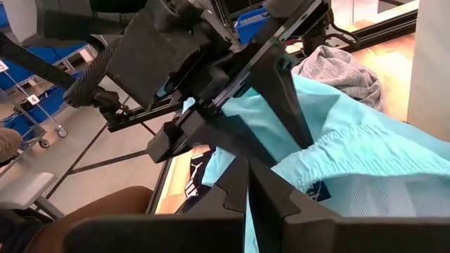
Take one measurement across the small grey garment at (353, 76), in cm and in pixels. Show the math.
Physical size ≈ 12.8 cm
Opposite edges: (308, 57), (381, 89)
Size in the image = √((381 − 308)² + (89 − 57)²) = 80 px
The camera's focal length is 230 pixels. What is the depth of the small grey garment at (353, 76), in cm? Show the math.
Distance from the camera = focal length × physical size ÷ size in the image = 230 × 12.8 ÷ 80 = 36.8 cm
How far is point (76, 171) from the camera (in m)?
2.272
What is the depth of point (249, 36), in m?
1.967
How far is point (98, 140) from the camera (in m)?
2.646
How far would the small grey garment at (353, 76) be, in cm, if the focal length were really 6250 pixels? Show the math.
Distance from the camera = focal length × physical size ÷ size in the image = 6250 × 12.8 ÷ 80 = 1000.0 cm
